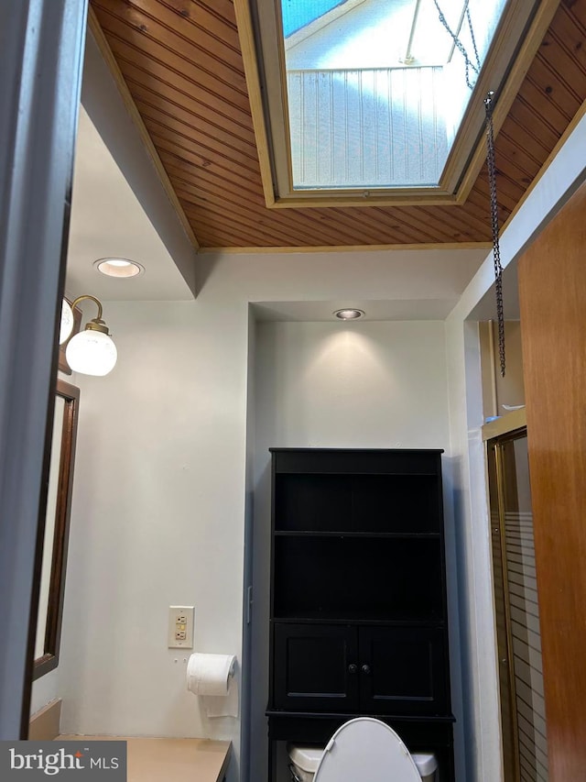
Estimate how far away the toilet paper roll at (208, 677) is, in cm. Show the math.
Endpoints: (186, 674), (233, 674)
Real size ≈ 16.5 cm
Apparent size = 233 - 186 = 47 px
Focal length ≈ 560 px
Distance from the camera = focal length · real size / apparent size = 560 · 16.5 / 47 = 196.6 cm
